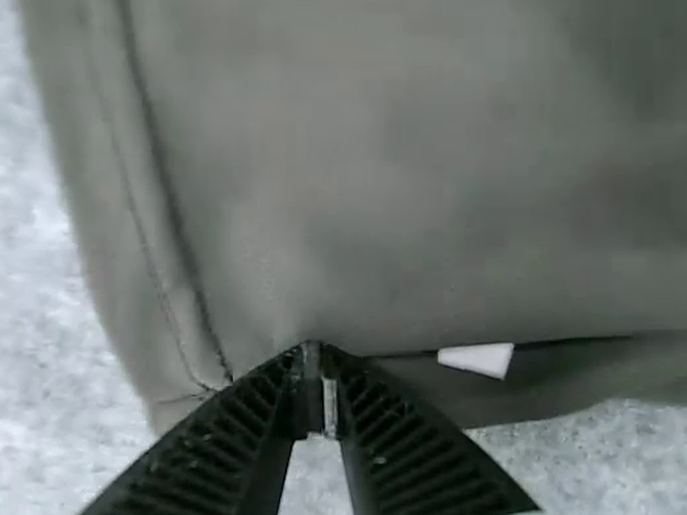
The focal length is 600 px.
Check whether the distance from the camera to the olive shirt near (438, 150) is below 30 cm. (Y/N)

Y

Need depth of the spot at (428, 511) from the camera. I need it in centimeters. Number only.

8

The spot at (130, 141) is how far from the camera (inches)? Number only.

5

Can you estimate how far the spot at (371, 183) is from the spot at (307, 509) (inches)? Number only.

3

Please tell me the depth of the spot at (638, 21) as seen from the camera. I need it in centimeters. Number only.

11

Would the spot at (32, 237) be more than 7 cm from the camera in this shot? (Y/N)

Y

